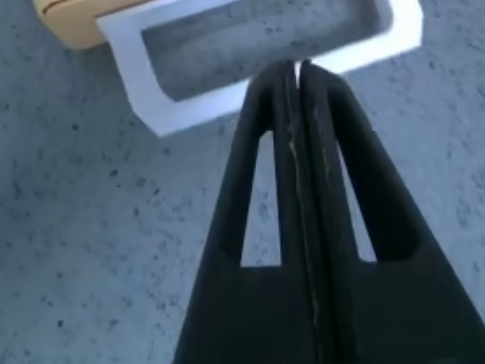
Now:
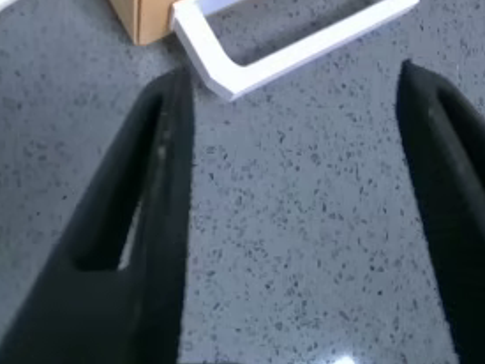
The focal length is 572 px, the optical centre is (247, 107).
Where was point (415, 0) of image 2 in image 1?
[416, 42]
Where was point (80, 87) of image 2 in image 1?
[5, 88]
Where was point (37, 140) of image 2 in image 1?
out of view
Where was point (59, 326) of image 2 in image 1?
on the gripper
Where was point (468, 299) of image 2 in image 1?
on the gripper
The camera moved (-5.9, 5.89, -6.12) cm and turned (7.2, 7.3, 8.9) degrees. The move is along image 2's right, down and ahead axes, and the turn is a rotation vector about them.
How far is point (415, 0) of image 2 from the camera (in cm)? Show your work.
Match in image 1: (416, 42)
Lens distortion: small
With the camera's turn undone = (416, 42) rotated by (-7.2, -7.3, -8.9) degrees = (332, 96)
Disparity in y = 96 − 0 = 96 px
Pixels from centre = 96 − 107 = -11 px
Depth = (focal length × move down − pixels from centre × move ahead) / disparity = (572 × 5.89 − (-11) × (-6.12)) / 96 = (3369.08 − 67.32) / 96 = 3301.76 / 96 = 34.4 cm
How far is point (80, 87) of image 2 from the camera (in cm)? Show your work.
Match in image 1: (5, 88)
Lens distortion: small
With the camera's turn undone = (5, 88) rotated by (-7.2, -7.3, -8.9) degrees = (-83, 208)
Disparity in x = -83 − 80 = -163 px
Pixels from centre = -83 − 247 = -330 px
Depth = (focal length × move right − pixels from centre × move ahead) / disparity = (572 × (-5.9) − (-330) × (-6.12)) / (-163) = (-3374.8 − 2019.6) / (-163) = -5394.4 / (-163) = 33.1 cm
